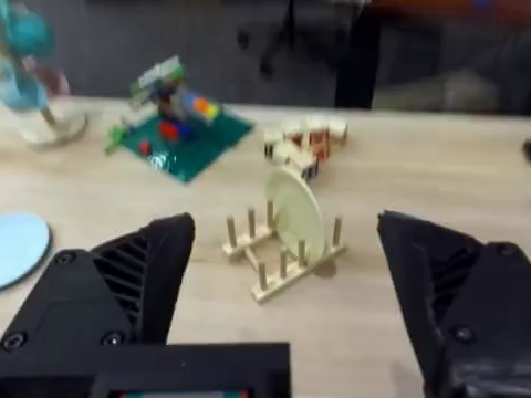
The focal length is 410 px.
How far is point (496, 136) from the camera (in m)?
0.638
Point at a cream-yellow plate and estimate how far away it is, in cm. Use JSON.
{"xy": [297, 210], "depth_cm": 43.9}
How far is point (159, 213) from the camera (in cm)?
53.6
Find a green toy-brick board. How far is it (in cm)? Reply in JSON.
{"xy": [181, 158], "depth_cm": 60.4}
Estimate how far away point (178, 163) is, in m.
0.599
